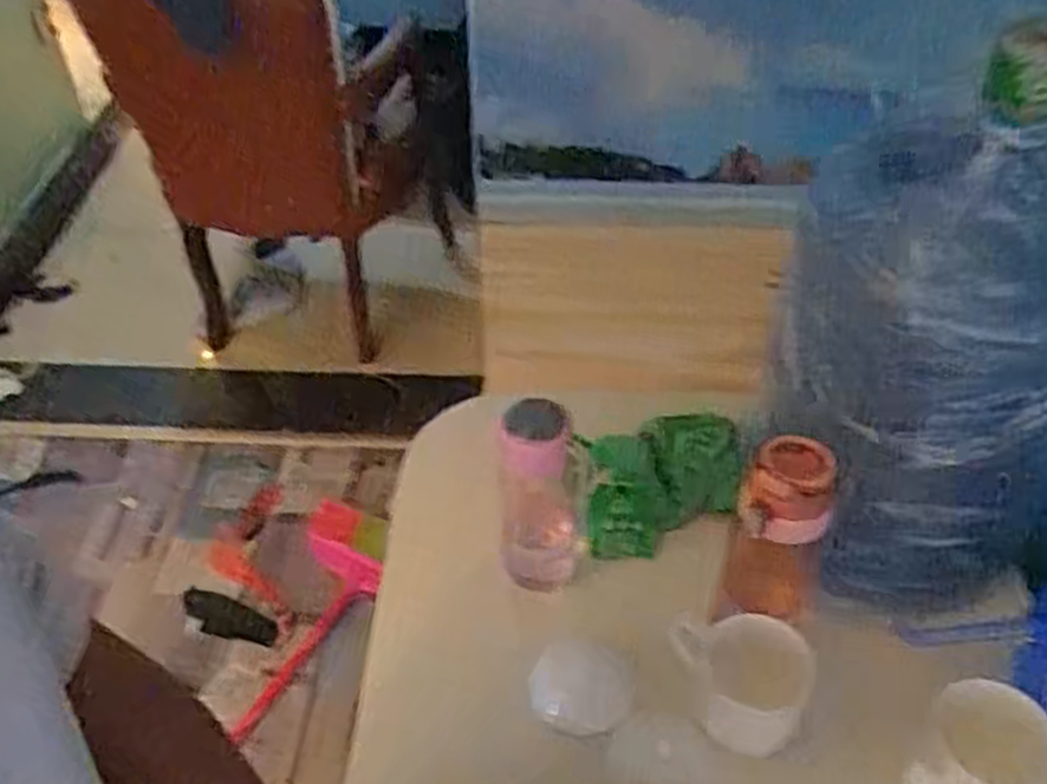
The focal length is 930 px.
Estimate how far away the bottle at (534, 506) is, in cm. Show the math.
Edges: (536, 397), (540, 589)
Physical size ~ 16.6 cm
Size in pixels = sqrt((540 - 536)**2 + (589 - 397)**2) = 192 px
Distance = focal length * physical size / size in pixels = 930 * 16.6 / 192 = 80.4 cm
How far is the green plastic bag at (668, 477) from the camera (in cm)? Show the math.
Edges: (574, 439), (740, 439)
Physical size ~ 16.7 cm
Size in pixels = 740 - 574 = 166 px
Distance = focal length * physical size / size in pixels = 930 * 16.7 / 166 = 93.6 cm
